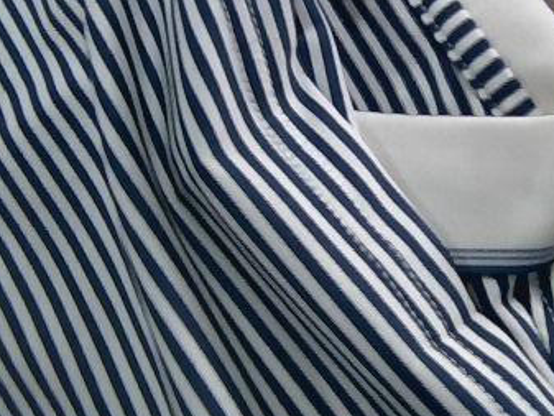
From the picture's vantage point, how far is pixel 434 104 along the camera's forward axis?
203 millimetres

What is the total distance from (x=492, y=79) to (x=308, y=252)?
0.220ft

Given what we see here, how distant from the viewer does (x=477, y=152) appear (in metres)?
0.19

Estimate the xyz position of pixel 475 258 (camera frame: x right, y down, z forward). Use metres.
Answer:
(0.050, 0.013, 0.186)

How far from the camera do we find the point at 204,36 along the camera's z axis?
19.5 cm

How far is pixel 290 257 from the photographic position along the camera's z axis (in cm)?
18.1

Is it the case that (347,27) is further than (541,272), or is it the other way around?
(347,27)

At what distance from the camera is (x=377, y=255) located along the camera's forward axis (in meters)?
0.18

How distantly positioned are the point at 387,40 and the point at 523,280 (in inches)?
3.01

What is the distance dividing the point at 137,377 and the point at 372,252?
0.238 feet

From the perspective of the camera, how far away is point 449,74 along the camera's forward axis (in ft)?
0.65

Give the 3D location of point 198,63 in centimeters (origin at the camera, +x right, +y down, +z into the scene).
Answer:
(-2.0, -3.6, 19.5)

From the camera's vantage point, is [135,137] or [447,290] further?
[135,137]

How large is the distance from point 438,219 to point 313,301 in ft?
0.13

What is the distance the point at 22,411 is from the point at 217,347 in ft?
0.20

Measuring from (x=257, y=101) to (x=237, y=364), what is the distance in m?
0.07

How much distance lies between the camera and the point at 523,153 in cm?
18.5

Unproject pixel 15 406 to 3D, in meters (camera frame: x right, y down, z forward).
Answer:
(-0.071, 0.054, 0.219)

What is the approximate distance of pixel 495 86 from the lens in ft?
0.64

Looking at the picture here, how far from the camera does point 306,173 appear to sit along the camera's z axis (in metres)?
0.19
